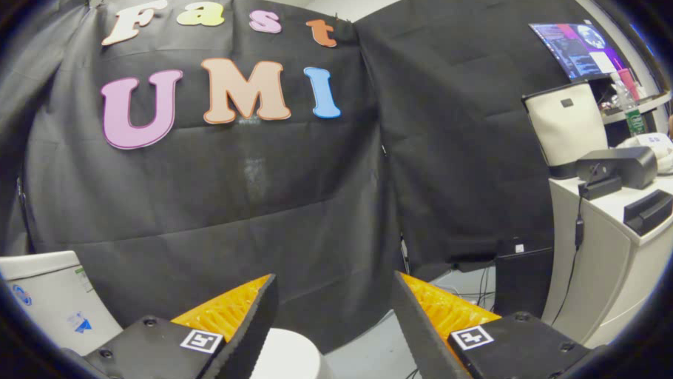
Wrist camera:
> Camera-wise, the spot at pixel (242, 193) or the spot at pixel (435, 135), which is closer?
The spot at pixel (242, 193).
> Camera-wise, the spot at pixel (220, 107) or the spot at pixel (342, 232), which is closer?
The spot at pixel (220, 107).
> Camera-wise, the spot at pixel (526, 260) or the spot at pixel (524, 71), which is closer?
The spot at pixel (526, 260).
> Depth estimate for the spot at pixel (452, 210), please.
1.08 metres.
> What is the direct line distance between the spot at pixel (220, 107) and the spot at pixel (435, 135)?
0.94 metres.
